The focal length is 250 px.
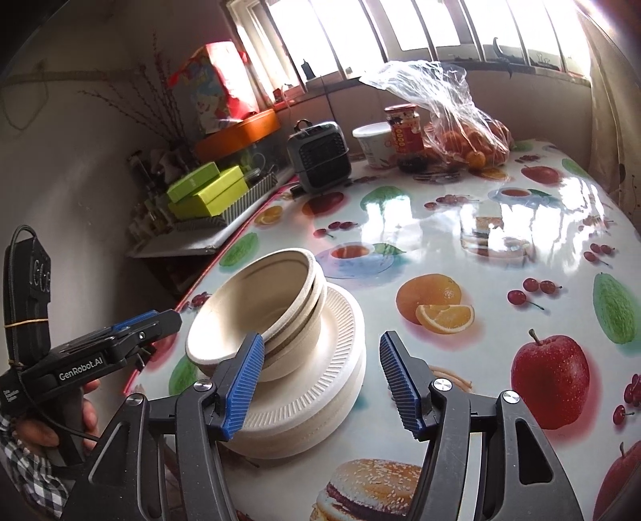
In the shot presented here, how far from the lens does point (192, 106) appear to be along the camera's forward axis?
68.8cm

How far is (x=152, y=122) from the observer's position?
0.71 m

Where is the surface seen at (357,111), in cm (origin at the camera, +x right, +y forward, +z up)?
(11.2, 61.9, 48.0)

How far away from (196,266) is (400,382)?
1.07 meters

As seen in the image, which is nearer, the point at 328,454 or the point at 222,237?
the point at 328,454

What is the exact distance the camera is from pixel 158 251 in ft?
2.29

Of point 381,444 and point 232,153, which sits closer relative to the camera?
point 381,444

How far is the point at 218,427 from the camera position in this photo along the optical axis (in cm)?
6.1

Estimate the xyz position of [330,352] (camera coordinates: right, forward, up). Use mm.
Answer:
(8, 186, -63)

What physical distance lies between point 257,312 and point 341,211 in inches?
9.38

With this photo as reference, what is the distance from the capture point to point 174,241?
2.220ft

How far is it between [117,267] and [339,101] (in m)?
1.09

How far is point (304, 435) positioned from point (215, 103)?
829mm

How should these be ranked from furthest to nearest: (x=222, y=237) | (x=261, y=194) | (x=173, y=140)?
(x=173, y=140), (x=261, y=194), (x=222, y=237)

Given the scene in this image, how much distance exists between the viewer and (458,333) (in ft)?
0.59

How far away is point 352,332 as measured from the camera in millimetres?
184

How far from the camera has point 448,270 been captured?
232 mm

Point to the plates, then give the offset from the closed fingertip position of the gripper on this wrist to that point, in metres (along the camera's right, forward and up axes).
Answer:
(321,385), offset (0.000, 0.031, -0.043)
